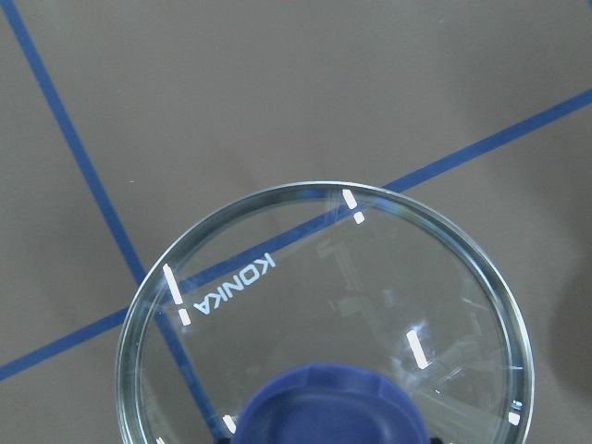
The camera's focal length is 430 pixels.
camera-to-spot at pixel (x=419, y=23) distance ... 32.1 cm
measured distance the spot at pixel (x=489, y=51) to the spot at pixel (x=413, y=83) ... 6.1 cm
the spot at pixel (x=489, y=51) observed depth ... 32.0 cm
the spot at pixel (x=419, y=23) / the spot at pixel (x=225, y=134) distance ... 16.8 cm
distance from camera to the spot at pixel (x=456, y=25) ... 32.0 cm
viewer distance to the spot at pixel (x=413, y=83) ... 32.2 cm
camera-to-spot at pixel (x=582, y=186) distance ... 32.3 cm
